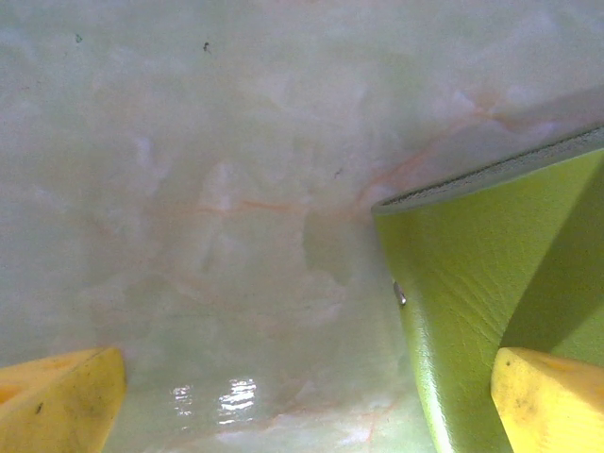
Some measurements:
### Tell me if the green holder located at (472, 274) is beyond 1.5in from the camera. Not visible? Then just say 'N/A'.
yes

